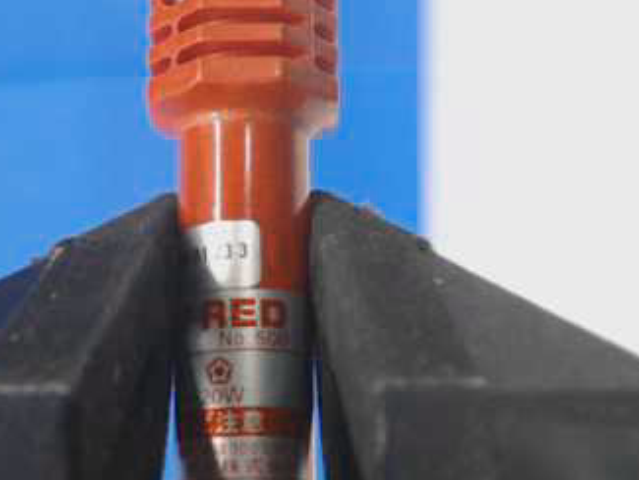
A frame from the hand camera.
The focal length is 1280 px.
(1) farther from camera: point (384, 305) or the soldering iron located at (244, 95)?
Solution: The soldering iron located at (244, 95).
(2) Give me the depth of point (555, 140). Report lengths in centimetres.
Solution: About 24.0 centimetres.
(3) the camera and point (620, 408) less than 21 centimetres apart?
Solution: Yes.
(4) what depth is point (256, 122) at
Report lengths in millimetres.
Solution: About 152 millimetres.
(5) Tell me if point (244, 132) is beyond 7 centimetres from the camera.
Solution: Yes.
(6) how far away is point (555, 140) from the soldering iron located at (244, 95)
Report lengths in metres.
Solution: About 0.104 metres.
